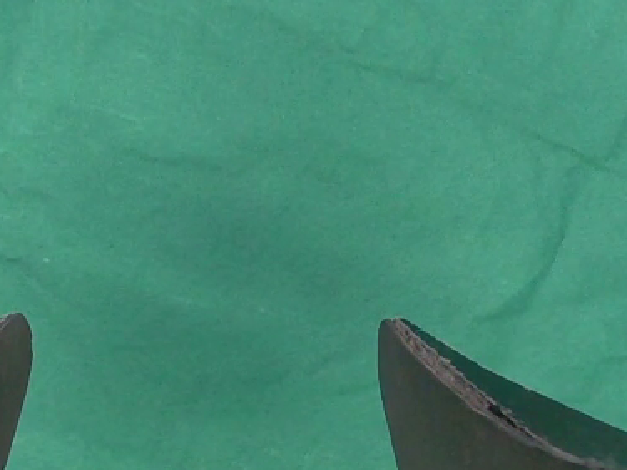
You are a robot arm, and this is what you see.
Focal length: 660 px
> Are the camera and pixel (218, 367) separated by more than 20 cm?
yes
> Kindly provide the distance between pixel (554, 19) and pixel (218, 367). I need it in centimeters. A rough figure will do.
The estimated distance from pixel (218, 367) to pixel (554, 19) is 20 cm.
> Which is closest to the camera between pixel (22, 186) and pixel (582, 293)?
Between pixel (582, 293) and pixel (22, 186), the nearer to the camera turns out to be pixel (22, 186).
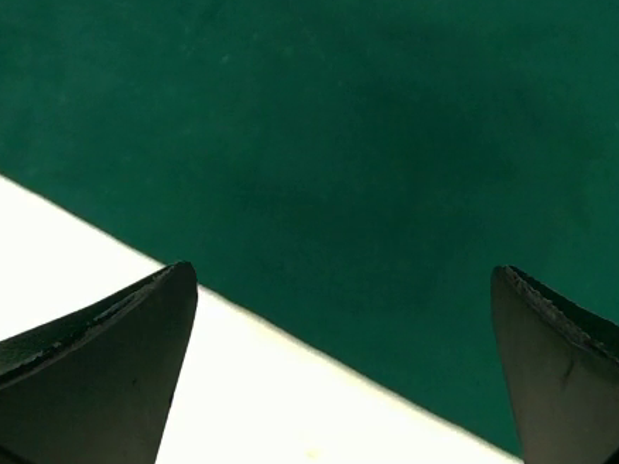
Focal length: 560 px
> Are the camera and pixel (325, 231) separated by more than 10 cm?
yes
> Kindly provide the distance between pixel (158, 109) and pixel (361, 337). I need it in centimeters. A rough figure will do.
The estimated distance from pixel (361, 337) to pixel (158, 109) is 13 cm.
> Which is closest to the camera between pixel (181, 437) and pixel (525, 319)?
Between pixel (525, 319) and pixel (181, 437), the nearer to the camera turns out to be pixel (525, 319).
